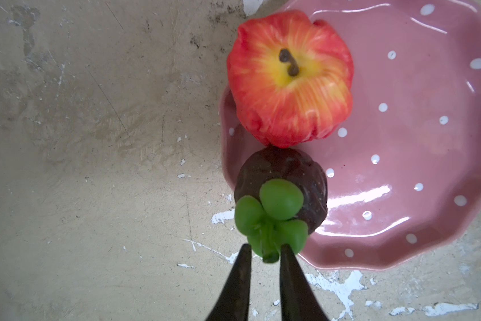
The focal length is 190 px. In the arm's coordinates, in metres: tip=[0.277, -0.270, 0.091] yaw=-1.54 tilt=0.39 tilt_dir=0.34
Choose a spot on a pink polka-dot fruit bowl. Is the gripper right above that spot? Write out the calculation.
Pink polka-dot fruit bowl: pixel (415, 159)
Going straight down, the gripper lands at: (265, 256)
Offset right in the image ~ 0.106 m
Offset up in the image ~ 0.037 m
Image right, in the arm's axes = (cos(yaw), sin(yaw)) = (cos(-1.54), sin(-1.54)) = (0.031, -1.000)
Image up, in the arm's axes = (-sin(yaw), cos(yaw)) = (1.000, 0.031)
Move = offset right * image right + offset up * image up = 0.106 * (0.031, -1.000) + 0.037 * (1.000, 0.031) = (0.040, -0.105) m
New position = tip + move = (0.277, -0.270) + (0.040, -0.105) = (0.317, -0.375) m
Length of the move = sqrt(0.040**2 + (-0.105)**2) = 0.112 m
Lined up (within 0.02 m)? 0.112 >= 0.02, so no
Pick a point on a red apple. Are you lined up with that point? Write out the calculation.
Red apple: pixel (290, 64)
Going straight down, the gripper lands at: (265, 256)
Offset right in the image ~ 0.013 m
Offset up in the image ~ 0.086 m
Image right, in the arm's axes = (cos(yaw), sin(yaw)) = (cos(-1.54), sin(-1.54)) = (0.031, -1.000)
Image up, in the arm's axes = (-sin(yaw), cos(yaw)) = (1.000, 0.031)
Move = offset right * image right + offset up * image up = 0.013 * (0.031, -1.000) + 0.086 * (1.000, 0.031) = (0.086, -0.010) m
New position = tip + move = (0.277, -0.270) + (0.086, -0.010) = (0.363, -0.280) m
Length of the move = sqrt(0.086**2 + (-0.010)**2) = 0.087 m
Lined up (within 0.02 m)? 0.087 >= 0.02, so no
